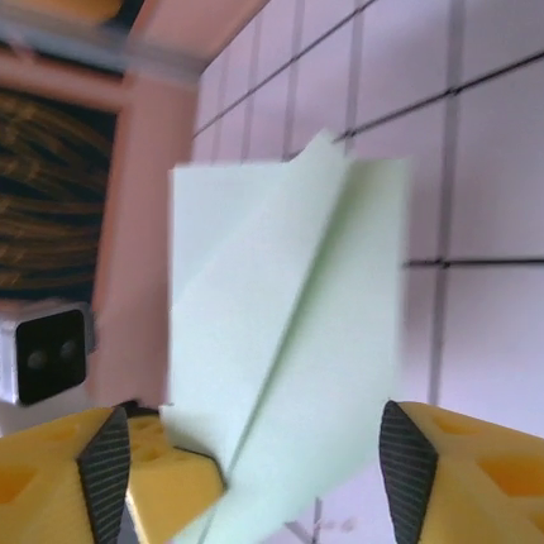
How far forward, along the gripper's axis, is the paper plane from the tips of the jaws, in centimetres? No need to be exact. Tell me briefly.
Around 8cm forward.
